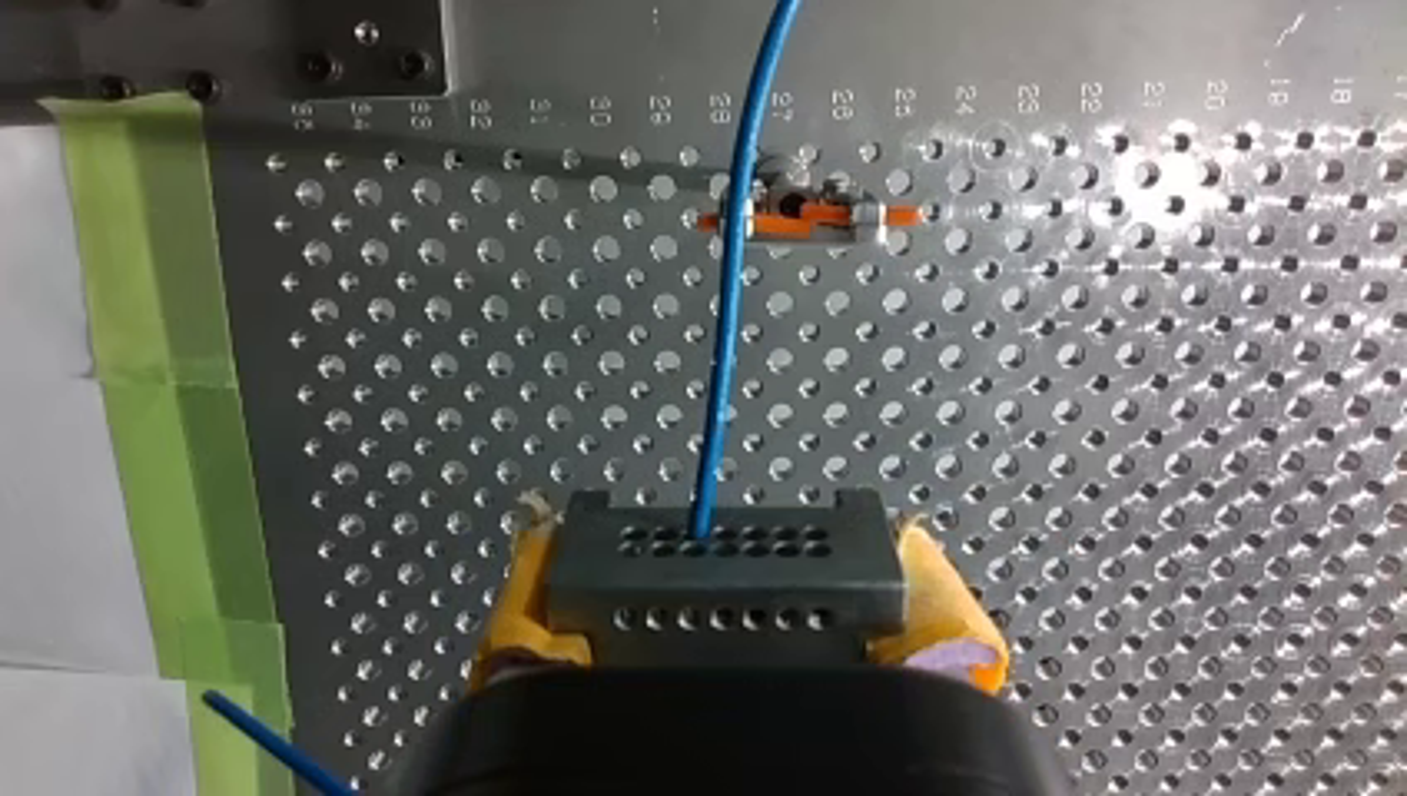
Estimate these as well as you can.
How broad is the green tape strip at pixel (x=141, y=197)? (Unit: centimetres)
5.0 cm
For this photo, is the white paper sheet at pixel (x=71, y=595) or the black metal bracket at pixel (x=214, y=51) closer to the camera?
The black metal bracket
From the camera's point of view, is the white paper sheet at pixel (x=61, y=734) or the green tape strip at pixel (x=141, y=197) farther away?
The white paper sheet
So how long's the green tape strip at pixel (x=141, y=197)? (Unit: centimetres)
21.4 cm
